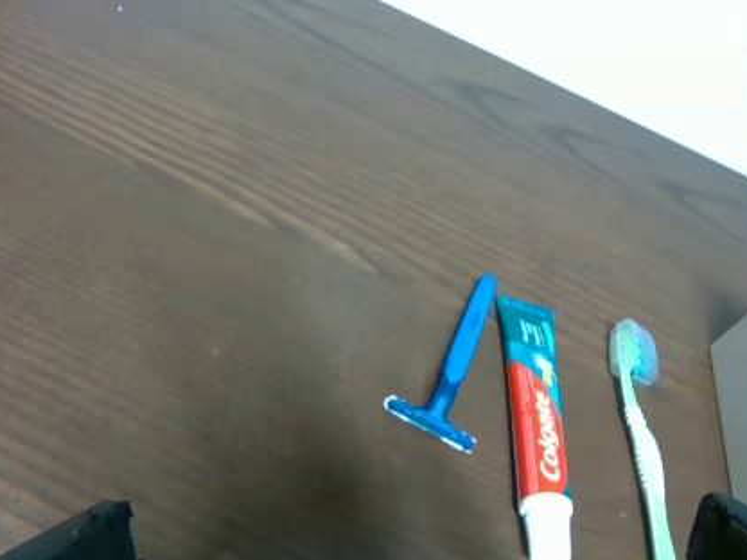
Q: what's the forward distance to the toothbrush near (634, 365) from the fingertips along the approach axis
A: 209 mm
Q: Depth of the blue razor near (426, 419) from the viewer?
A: 261 mm
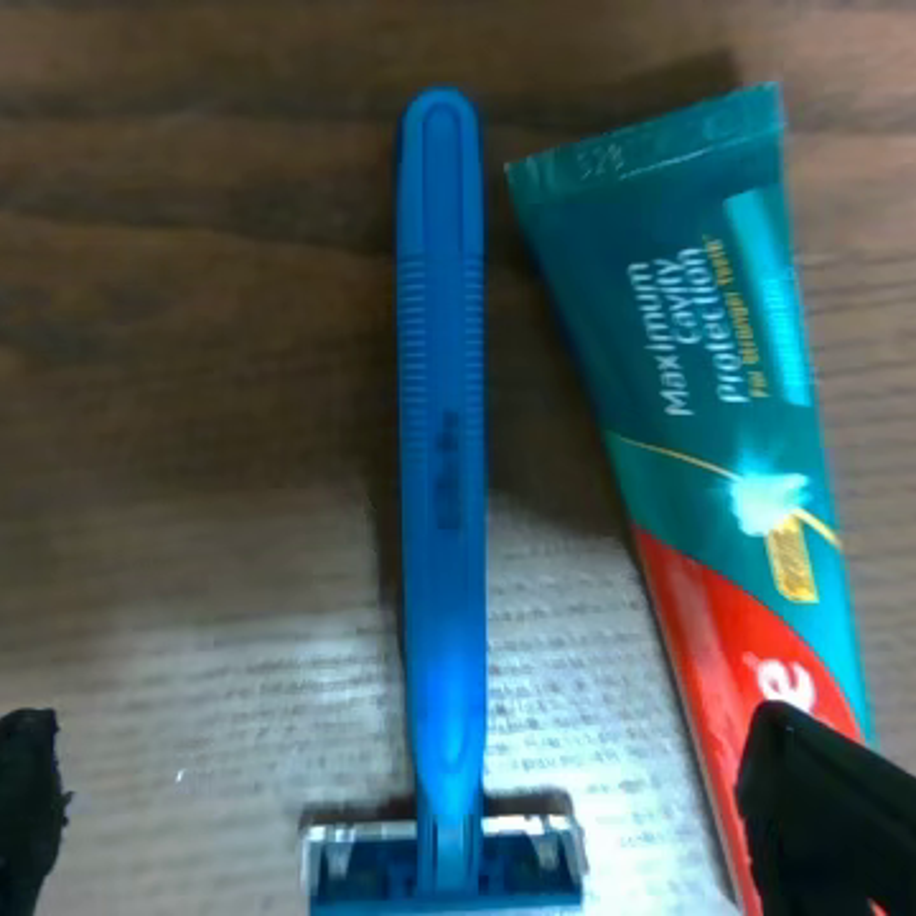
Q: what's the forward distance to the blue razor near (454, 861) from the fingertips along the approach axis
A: 10 mm
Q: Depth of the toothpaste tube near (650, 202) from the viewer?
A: 102 mm
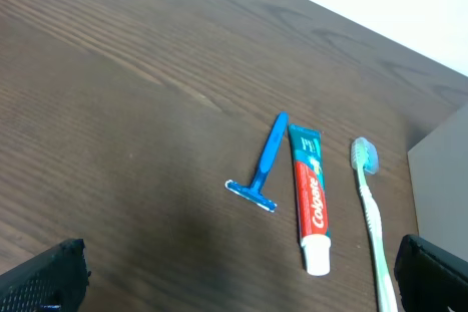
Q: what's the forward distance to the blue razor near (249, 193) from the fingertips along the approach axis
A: 145 mm
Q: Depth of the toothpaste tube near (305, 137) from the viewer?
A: 319 mm
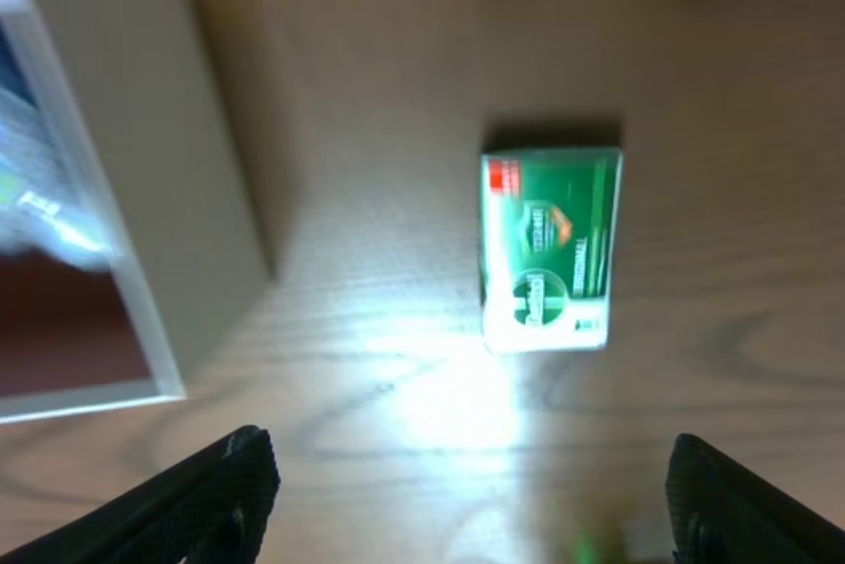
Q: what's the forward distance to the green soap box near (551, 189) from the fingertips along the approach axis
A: 130 mm
